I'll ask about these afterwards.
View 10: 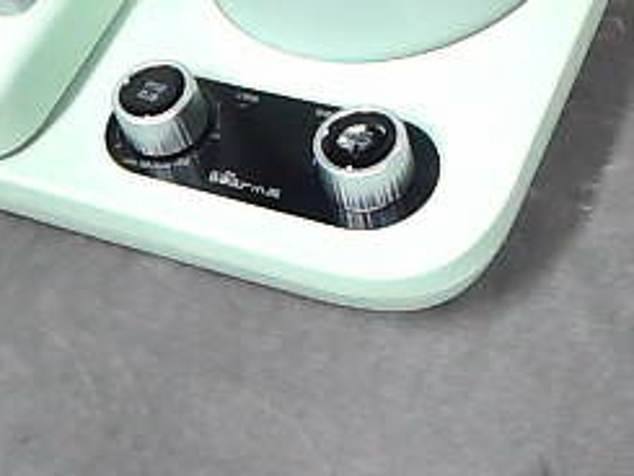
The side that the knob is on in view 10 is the left.
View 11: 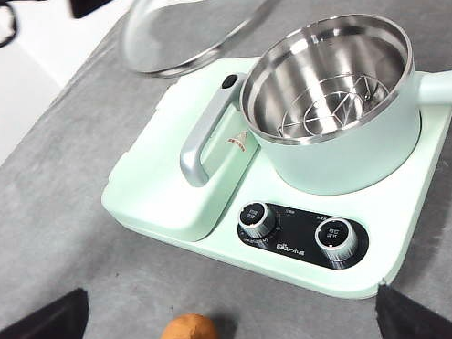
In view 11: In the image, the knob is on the right.
